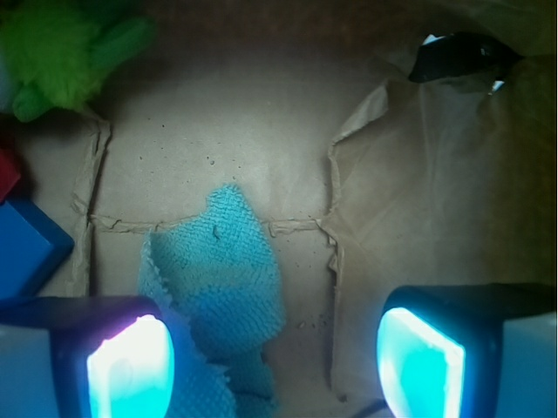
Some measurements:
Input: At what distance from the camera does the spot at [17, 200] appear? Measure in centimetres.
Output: 10.3
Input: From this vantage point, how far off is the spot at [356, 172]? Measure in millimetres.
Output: 128
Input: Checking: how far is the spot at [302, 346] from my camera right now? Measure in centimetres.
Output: 12.7
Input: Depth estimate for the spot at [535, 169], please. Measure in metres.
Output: 0.100
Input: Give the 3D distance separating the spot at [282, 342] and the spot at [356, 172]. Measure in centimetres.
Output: 8.2
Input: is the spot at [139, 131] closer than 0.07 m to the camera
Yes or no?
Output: no
